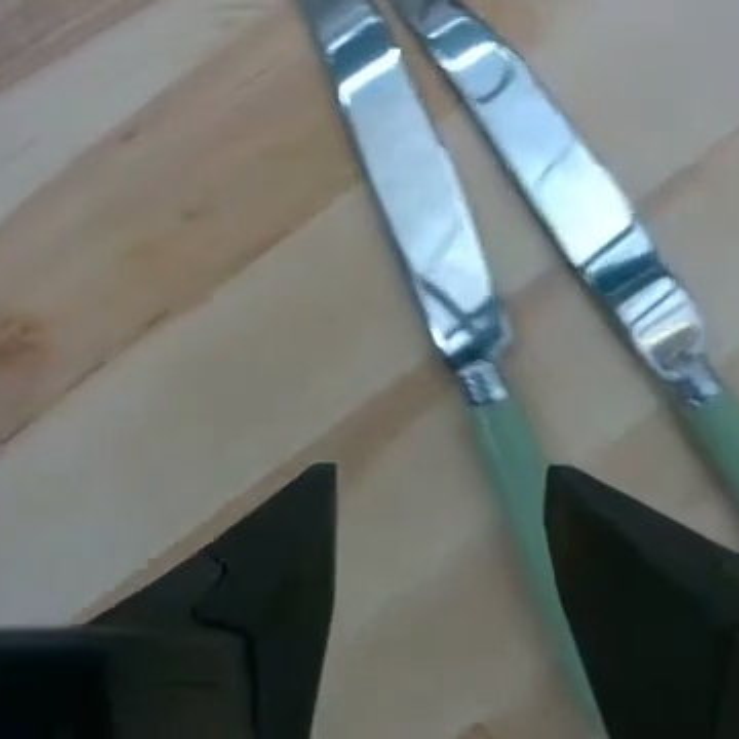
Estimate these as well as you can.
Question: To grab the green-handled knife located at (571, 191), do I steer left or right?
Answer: right

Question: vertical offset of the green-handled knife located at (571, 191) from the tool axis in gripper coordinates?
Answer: up: 4.3 cm

